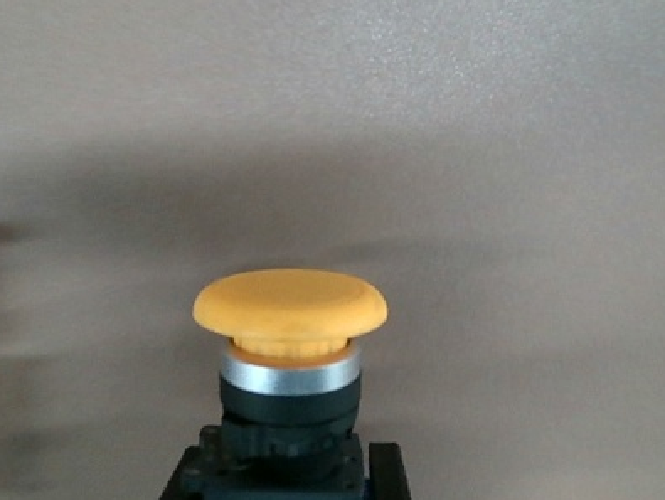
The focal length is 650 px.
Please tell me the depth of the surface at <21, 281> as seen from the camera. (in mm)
Approximately 172 mm.

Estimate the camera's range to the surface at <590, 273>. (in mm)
I'd say 174 mm.

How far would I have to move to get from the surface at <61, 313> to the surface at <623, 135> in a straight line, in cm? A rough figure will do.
About 15 cm.

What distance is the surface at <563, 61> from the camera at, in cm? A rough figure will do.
Looks like 16 cm.

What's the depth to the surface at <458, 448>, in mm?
Approximately 184 mm.

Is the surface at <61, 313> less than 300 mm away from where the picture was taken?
Yep

